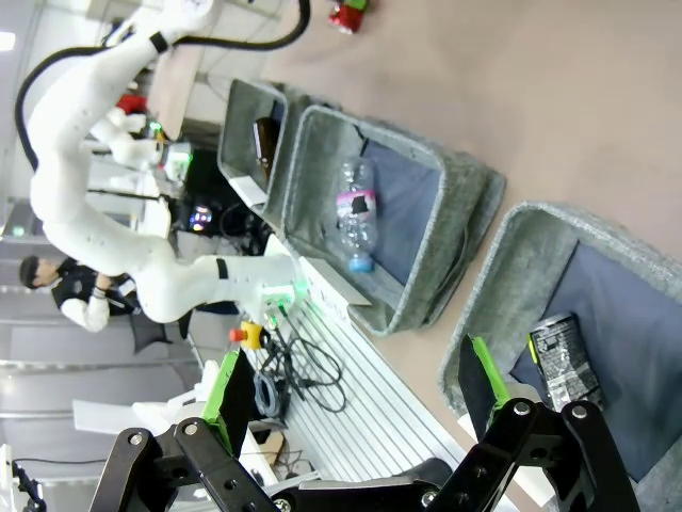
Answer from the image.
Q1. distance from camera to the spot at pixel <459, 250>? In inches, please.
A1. About 16.8 in.

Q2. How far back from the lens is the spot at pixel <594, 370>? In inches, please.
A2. That's 12.0 in.

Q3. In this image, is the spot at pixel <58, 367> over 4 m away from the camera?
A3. nope

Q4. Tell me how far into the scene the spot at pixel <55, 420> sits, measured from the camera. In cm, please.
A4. Estimated at 215.3 cm.

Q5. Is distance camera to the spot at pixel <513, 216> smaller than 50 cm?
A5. yep

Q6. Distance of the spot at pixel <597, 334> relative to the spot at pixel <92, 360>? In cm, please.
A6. They're about 357.3 cm apart.

